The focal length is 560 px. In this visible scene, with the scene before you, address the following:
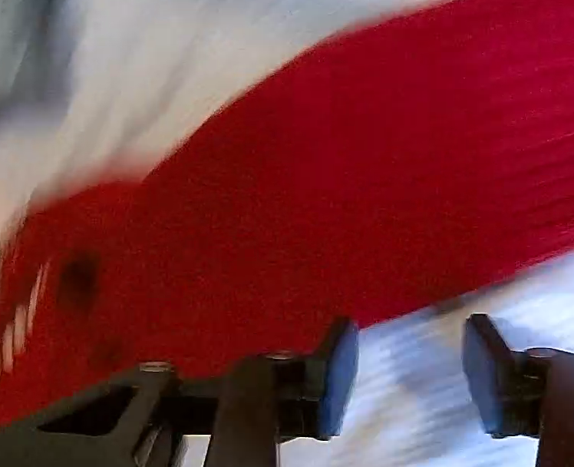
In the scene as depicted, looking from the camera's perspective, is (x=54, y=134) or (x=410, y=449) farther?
(x=54, y=134)

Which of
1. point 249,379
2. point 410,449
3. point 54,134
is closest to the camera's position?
point 249,379

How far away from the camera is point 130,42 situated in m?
0.30

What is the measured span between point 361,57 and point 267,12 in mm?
71

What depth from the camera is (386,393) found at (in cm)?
15.8

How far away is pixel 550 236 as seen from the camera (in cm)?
14.1

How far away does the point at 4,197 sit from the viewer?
35.0 centimetres

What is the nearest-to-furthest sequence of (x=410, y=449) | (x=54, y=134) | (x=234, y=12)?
(x=410, y=449) → (x=234, y=12) → (x=54, y=134)

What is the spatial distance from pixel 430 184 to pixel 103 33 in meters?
0.25

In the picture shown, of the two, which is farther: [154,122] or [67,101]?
[67,101]

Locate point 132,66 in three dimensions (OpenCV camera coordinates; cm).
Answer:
(-8.5, -8.7, 29.2)

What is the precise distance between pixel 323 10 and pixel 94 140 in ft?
0.48

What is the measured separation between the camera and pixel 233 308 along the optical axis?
0.648 ft

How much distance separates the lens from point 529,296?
0.14 meters

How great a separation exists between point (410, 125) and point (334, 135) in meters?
0.03

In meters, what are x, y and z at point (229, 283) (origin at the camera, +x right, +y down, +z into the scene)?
(-0.020, 0.017, 0.201)

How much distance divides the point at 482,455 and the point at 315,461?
0.171ft

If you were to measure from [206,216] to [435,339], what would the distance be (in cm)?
9.9

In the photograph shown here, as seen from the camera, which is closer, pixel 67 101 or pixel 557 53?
pixel 557 53

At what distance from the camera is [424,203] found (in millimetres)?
165

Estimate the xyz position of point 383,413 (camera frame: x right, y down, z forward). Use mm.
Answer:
(26, 51, 157)

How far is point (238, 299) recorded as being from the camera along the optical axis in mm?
197

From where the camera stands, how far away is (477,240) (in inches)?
6.03
